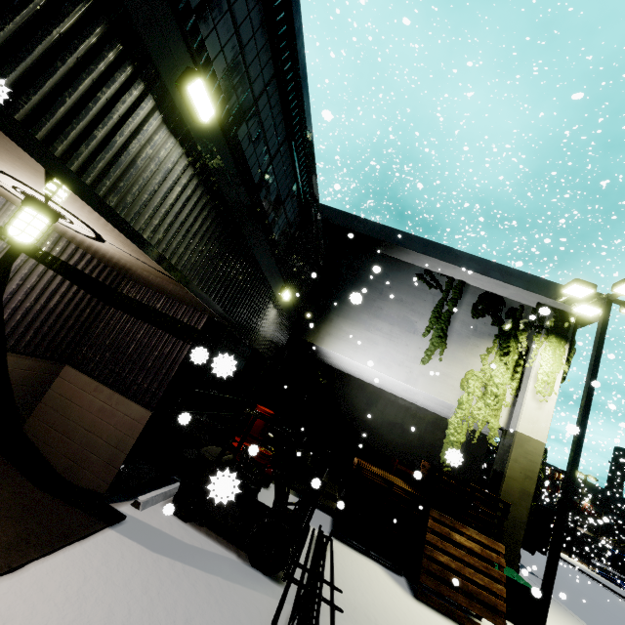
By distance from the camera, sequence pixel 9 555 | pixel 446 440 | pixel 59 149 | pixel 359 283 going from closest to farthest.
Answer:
pixel 59 149
pixel 9 555
pixel 446 440
pixel 359 283

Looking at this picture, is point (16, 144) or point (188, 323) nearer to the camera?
point (16, 144)

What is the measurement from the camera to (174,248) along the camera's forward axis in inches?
170

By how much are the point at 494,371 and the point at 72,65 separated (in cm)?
1347

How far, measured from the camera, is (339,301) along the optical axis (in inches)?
527

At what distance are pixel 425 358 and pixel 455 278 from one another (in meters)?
3.77

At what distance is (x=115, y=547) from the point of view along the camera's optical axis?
4258 millimetres

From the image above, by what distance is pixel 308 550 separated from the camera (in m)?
6.63

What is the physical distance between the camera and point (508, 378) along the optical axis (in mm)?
11664

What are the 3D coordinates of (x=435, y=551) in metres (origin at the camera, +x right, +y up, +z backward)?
(3.01, -5.86, -7.68)

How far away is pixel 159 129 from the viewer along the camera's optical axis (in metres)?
3.39

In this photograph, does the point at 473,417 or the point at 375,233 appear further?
the point at 375,233

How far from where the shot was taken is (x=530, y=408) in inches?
432

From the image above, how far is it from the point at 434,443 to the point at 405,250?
9.26 meters

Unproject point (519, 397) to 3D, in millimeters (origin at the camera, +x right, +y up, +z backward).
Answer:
(7580, -3136, -11469)

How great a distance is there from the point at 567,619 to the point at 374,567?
913 cm

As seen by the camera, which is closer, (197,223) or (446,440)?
(197,223)

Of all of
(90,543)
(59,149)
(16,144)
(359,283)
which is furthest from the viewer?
(359,283)

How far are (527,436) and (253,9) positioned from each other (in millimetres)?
13321

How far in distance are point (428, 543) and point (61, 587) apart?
7.69 meters

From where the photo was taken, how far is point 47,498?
4461 millimetres

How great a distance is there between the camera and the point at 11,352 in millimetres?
4758

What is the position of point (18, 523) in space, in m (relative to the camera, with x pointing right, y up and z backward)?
(-3.57, -2.56, -3.79)
